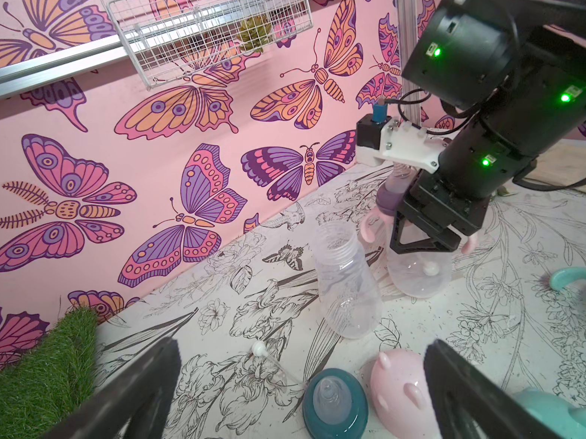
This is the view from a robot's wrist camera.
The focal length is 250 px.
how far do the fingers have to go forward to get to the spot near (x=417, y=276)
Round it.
~19cm
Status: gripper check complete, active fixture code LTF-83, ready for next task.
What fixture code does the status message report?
LTF-83
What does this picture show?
A black robot arm with green lights grips a clear bottle with pink handles on a flower-patterned table, near another clear bottle, some colourful rounded items and a pink wall.
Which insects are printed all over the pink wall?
Butterflies
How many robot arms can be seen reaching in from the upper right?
One
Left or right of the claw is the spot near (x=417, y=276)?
Right
